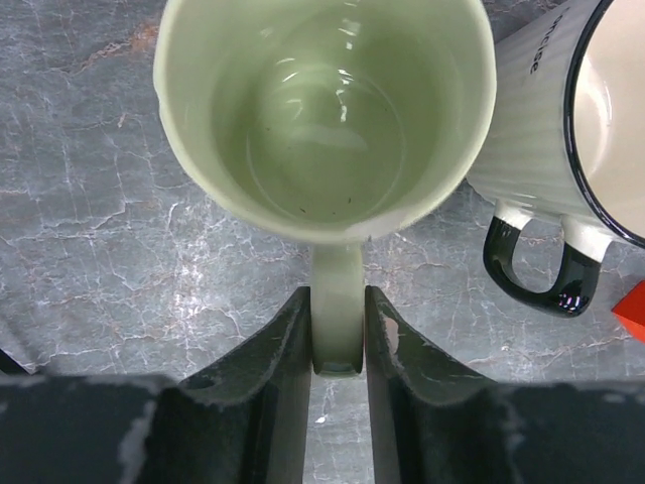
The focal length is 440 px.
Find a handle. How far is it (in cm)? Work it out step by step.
Location: (338, 259)
Edges: (311, 310), (363, 310)
Apparent size = 363 - 311 = 52 px
Physical size ≈ 1.4 cm
Depth = focal length × physical size / apparent size = 440 × 1.4 / 52 = 11.8 cm
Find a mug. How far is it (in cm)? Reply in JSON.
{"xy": [623, 151], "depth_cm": 20.0}
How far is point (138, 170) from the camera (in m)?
0.196
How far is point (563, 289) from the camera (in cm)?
13.8
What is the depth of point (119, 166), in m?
0.195
